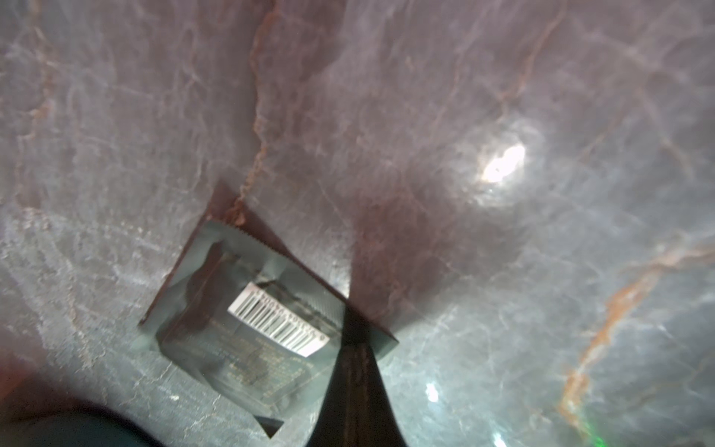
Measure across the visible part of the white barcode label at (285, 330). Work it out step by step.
Actual size ≈ 3.6 cm
Opposite edges: (238, 296), (315, 351)
Size in the image = √((315 − 238)² + (351 − 296)²) = 95 px
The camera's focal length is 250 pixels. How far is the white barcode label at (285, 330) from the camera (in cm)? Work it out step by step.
Depth = focal length × actual size ÷ size in the image = 250 × 3.6 ÷ 95 = 9.5 cm
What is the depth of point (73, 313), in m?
0.120
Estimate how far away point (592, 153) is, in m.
0.059
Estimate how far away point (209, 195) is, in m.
0.080
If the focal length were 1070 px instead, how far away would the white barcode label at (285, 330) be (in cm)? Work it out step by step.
Depth = focal length × actual size ÷ size in the image = 1070 × 3.6 ÷ 95 = 40.5 cm
